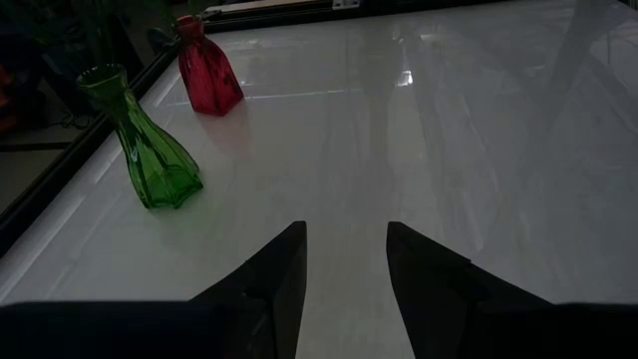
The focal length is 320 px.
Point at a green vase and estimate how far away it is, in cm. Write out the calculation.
Pixel: (162, 166)
Endpoints: (107, 66), (180, 204)
Size in the image = √((180 - 107)² + (204 - 66)²) = 156 px
Physical size ≈ 12.7 cm
Distance = focal length × physical size / size in the image = 320 × 12.7 / 156 = 26.1 cm
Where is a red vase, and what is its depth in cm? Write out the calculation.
Pixel: (213, 89)
Endpoints: (182, 75), (225, 56)
Size in the image = √((225 - 182)² + (75 - 56)²) = 47 px
Physical size ≈ 5.6 cm
Distance = focal length × physical size / size in the image = 320 × 5.6 / 47 = 38.1 cm
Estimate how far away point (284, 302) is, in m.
0.068
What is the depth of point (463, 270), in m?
0.071
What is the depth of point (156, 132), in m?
0.274
